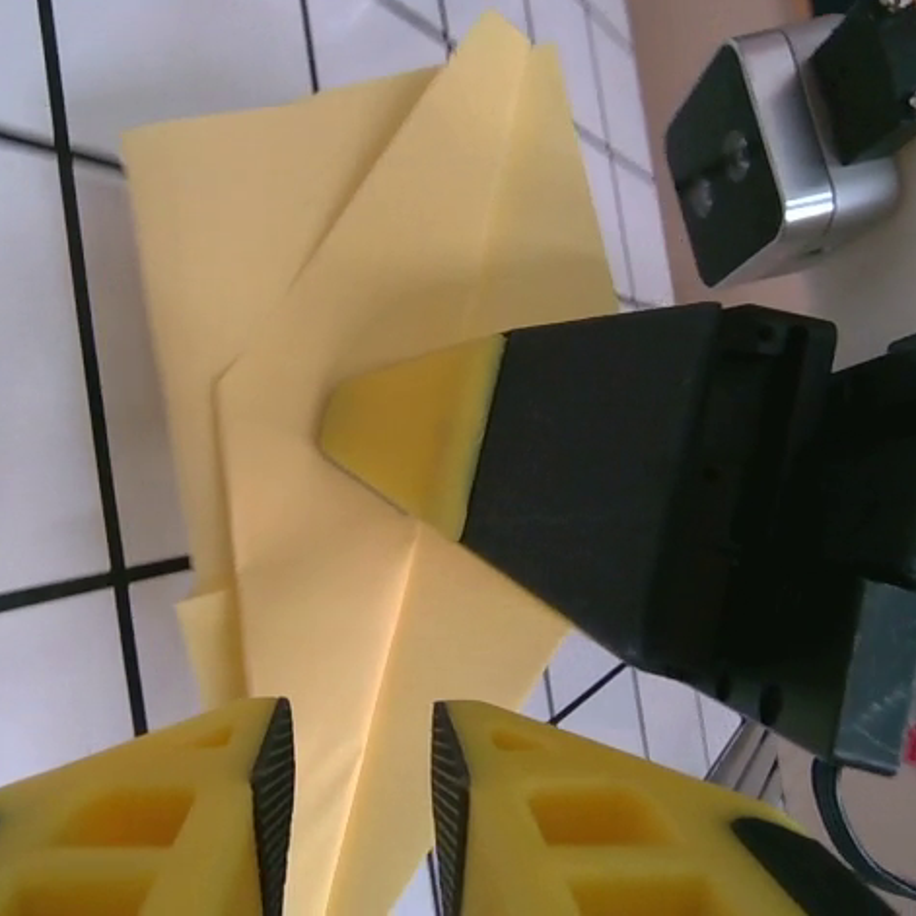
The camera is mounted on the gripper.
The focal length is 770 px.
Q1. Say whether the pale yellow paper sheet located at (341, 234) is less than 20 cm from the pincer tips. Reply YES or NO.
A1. YES

